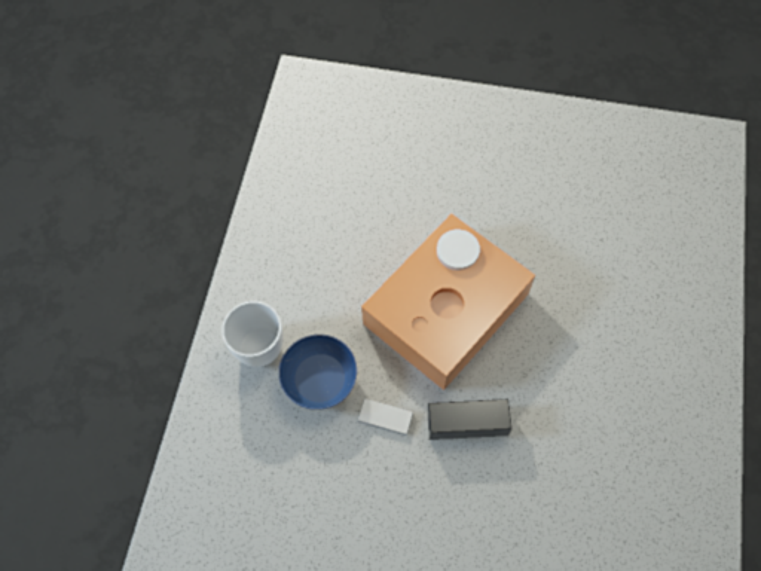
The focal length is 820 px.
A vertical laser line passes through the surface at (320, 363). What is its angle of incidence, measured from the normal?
0 degrees
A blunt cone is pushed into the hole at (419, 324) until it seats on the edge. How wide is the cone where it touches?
0.017m
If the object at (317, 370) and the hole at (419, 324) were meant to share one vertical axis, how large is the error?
0.114m
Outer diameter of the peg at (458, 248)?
0.045m
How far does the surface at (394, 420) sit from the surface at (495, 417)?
0.104m
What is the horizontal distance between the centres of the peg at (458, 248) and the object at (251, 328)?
0.232m
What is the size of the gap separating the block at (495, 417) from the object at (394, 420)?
0.014m
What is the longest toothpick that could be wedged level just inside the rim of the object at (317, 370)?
0.079m
